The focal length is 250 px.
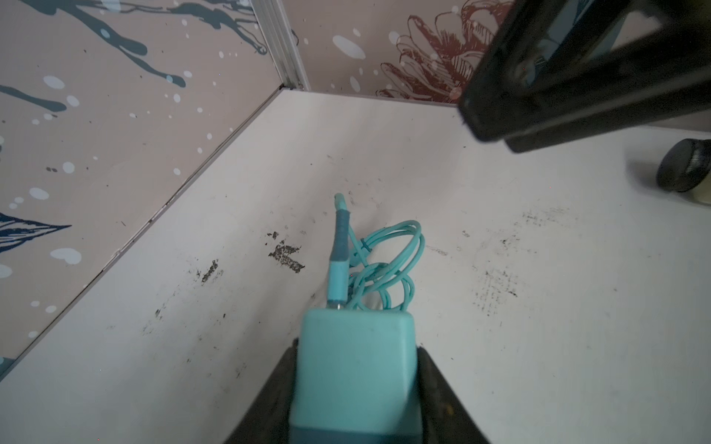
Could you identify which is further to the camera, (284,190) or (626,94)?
(284,190)

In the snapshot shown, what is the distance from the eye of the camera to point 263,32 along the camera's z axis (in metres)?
0.473

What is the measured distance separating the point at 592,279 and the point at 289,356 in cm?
25.0

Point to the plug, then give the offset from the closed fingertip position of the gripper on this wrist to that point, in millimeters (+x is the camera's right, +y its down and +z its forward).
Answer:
[356,369], offset (1, -5, -15)

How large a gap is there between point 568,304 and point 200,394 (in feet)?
1.032

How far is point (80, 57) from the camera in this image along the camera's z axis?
29.0 cm

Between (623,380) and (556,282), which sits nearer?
(623,380)

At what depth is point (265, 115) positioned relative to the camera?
0.454m

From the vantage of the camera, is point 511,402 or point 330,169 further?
point 330,169

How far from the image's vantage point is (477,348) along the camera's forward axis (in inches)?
7.68

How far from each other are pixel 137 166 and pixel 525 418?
508mm

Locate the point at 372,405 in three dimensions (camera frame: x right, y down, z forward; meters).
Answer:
(0.006, 0.053, 0.075)

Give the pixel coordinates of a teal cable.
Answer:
(384, 261)

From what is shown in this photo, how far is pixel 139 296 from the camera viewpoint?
11.28 inches

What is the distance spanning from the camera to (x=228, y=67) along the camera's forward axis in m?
0.437

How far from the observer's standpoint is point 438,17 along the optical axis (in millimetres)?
353

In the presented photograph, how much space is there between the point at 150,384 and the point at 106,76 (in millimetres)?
344

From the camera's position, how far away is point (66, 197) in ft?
1.007

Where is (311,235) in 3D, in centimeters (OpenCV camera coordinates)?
(-4.8, 2.0, 28.6)
